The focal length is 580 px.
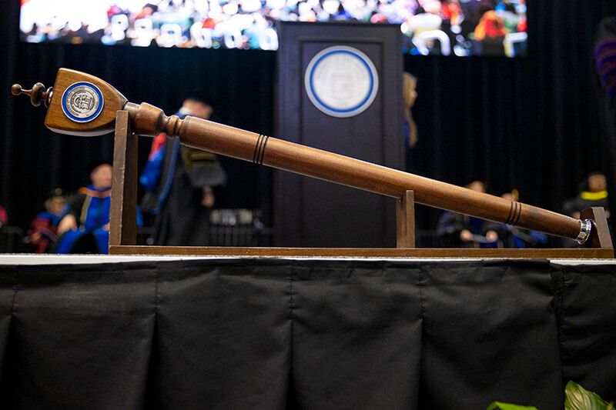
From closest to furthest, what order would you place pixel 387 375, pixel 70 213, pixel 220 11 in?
pixel 387 375 < pixel 70 213 < pixel 220 11

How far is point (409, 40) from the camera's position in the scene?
6027 mm

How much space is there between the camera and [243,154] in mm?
1062

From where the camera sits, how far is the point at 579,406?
82cm

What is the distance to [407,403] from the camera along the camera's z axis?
0.83 m

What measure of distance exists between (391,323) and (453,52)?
5.62m

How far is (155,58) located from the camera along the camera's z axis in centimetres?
698

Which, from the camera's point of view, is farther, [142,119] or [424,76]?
[424,76]

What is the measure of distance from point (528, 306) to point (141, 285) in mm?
584

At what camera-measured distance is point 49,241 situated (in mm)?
5805

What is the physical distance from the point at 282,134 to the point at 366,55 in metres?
0.78

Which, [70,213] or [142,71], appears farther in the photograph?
[142,71]

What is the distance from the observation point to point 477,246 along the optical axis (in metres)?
5.03

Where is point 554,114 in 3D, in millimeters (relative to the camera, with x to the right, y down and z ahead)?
(3102, -1142, 7246)

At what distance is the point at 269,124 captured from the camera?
7.11m

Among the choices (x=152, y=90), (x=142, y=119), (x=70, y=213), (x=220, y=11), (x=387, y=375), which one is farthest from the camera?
(x=152, y=90)

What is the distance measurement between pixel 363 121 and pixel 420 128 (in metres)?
3.87

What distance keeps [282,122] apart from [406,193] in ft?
9.66

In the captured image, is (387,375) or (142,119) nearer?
(387,375)

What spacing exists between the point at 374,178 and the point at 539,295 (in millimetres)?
348

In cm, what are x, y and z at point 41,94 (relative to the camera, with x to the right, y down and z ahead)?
(-48, -20, 105)

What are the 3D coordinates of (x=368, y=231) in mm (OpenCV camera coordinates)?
(390, 174, 3719)

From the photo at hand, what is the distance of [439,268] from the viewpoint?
35.0 inches
